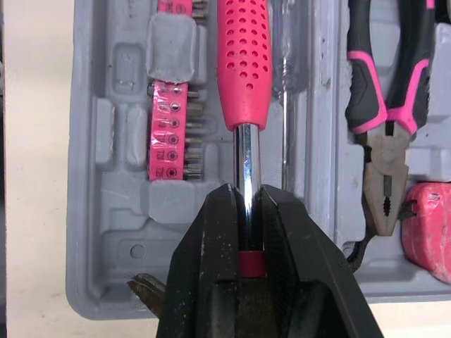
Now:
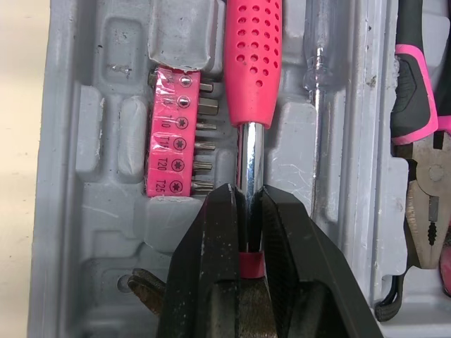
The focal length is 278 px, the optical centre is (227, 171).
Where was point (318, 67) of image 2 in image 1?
[284, 74]
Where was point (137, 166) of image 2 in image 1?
[141, 157]
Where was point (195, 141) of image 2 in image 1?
[186, 137]
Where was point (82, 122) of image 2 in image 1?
[99, 125]
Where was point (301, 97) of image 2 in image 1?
[272, 98]
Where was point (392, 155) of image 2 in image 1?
[352, 143]
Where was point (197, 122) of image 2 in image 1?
[187, 122]
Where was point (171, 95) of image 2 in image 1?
[165, 102]
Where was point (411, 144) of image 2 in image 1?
[365, 132]
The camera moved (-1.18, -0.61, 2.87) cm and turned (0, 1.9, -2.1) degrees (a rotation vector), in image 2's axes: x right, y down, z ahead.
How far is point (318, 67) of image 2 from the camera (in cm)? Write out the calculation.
Same point in image 1: (284, 74)
Lens distortion: small
Corrected for the turn = (284, 74) rotated by (0, -1.9, 2.1) degrees = (278, 77)
Disparity in x = 278 - 318 = -40 px
Pixels from centre = 278 - 227 = 51 px
Depth = (focal length · move right - pixels from centre · move ahead) / disparity = (278 · (-1.18) - 51 · 2.87) / (-40) = (-328.04 - 146.37) / (-40) = -474.41 / (-40) = 11.9 cm
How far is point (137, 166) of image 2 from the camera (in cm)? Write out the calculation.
Same point in image 1: (141, 157)
Lens distortion: small
Corrected for the turn = (141, 157) rotated by (0, -1.9, 2.1) degrees = (131, 154)
Disparity in y = 154 - 166 = -12 px
Pixels from centre = 154 - 171 = -17 px
Depth = (focal length · move down - pixels from centre · move ahead) / disparity = (278 · (-0.61) - (-17) · 2.87) / (-12) = (-169.58 - (-48.79)) / (-12) = -120.79 / (-12) = 10.1 cm
